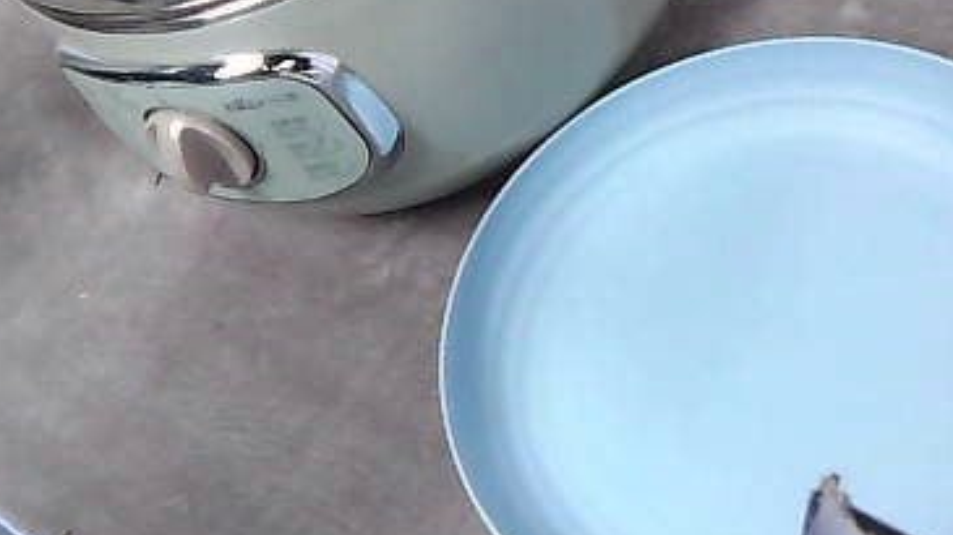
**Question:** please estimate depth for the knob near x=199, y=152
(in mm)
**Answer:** 385mm

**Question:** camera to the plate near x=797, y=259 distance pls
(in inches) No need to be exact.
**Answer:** 15in

